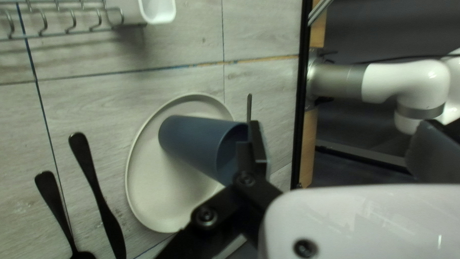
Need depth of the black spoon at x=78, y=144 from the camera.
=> 0.339 m
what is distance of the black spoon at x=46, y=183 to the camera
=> 0.320 m
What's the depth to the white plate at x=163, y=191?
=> 0.451 m
